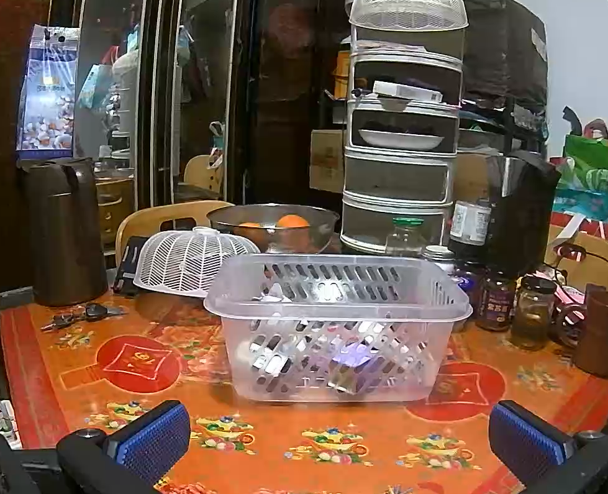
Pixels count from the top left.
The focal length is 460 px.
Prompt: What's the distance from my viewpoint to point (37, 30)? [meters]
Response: Close to 1.015 m.

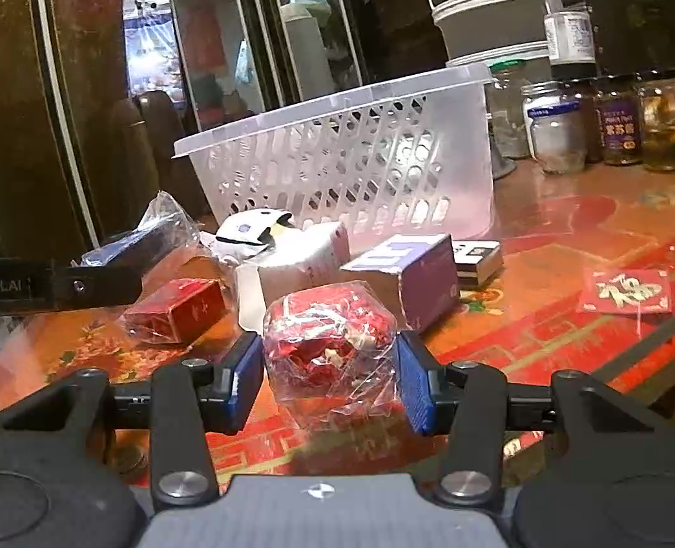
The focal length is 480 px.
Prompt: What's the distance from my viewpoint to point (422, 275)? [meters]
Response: Close to 0.239 m.

